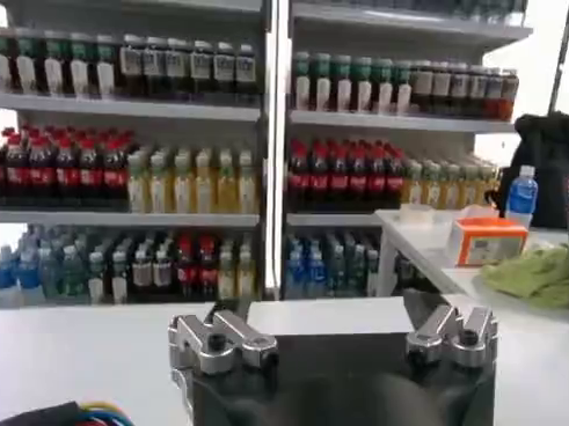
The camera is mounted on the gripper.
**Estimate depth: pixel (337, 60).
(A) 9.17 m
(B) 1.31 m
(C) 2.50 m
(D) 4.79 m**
B

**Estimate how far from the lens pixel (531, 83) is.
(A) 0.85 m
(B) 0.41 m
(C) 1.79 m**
C

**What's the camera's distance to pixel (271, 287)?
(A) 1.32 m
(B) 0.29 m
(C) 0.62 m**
A

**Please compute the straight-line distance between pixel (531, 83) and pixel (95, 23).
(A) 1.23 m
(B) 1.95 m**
B

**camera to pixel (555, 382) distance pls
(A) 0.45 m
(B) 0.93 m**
A

